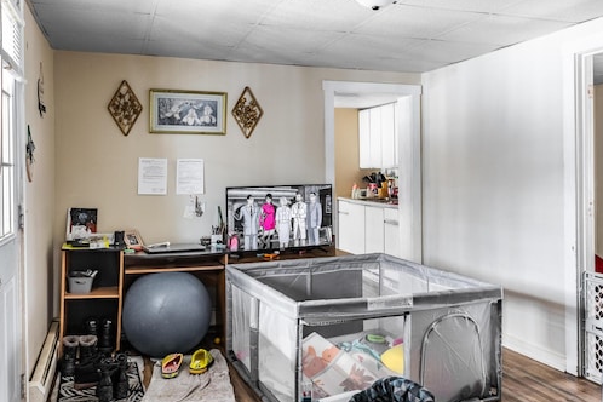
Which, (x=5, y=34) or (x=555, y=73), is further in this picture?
(x=555, y=73)

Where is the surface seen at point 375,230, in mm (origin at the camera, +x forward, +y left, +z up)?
(6870, -903, -358)

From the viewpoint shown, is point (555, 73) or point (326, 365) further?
point (555, 73)

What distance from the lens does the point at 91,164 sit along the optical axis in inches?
174

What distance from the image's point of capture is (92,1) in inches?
122

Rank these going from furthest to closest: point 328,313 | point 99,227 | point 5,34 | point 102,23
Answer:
point 99,227 > point 102,23 > point 328,313 > point 5,34

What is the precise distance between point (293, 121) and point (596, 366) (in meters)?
2.93

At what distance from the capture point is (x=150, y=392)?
348cm

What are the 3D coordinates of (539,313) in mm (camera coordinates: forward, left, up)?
(4011, -1686, -793)

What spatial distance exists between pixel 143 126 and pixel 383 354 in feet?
8.57

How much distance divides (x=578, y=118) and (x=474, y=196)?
1.18 m

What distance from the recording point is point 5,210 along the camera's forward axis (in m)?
2.50

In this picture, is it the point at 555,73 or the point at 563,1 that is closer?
the point at 563,1

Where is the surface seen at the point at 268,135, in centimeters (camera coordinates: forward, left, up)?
(487, 28, 57)

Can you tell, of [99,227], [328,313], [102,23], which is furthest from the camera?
[99,227]

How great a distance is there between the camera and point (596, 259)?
174 inches

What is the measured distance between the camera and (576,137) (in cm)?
360

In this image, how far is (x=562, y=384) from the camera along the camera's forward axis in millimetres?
3588

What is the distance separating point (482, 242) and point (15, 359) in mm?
3351

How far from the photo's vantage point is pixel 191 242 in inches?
183

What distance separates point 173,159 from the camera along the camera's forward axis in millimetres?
4619

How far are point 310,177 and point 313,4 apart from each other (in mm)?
2053

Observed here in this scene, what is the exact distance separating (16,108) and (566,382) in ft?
11.7
